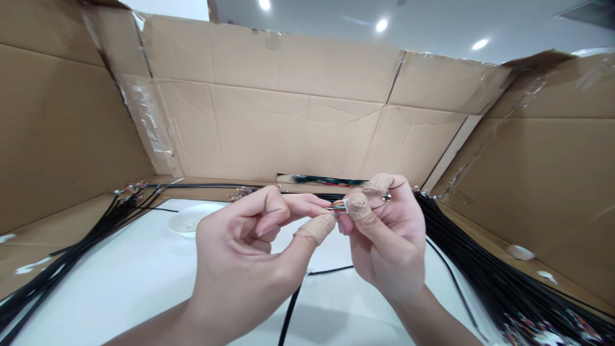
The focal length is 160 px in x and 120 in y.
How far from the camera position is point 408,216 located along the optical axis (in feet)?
0.388

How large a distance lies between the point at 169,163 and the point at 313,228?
744 mm

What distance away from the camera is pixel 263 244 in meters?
0.116

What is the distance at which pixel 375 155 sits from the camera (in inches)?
24.54

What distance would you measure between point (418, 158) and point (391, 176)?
0.638 metres

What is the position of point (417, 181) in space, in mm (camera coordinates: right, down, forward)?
(478, 63, 712)

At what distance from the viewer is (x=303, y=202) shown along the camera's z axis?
117mm

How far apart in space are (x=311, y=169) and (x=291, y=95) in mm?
352

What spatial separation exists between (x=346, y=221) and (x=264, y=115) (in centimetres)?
54.9

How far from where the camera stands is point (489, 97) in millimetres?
525

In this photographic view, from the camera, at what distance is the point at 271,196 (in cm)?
9.8

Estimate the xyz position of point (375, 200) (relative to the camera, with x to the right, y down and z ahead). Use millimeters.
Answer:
(53, 33, 131)

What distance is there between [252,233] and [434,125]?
2.398 ft

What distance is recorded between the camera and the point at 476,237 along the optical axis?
18.59 inches

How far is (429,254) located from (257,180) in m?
0.644

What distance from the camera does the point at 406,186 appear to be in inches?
5.18

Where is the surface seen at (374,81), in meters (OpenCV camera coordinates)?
(0.189, -0.370, 0.478)

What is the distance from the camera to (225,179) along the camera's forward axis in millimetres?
659
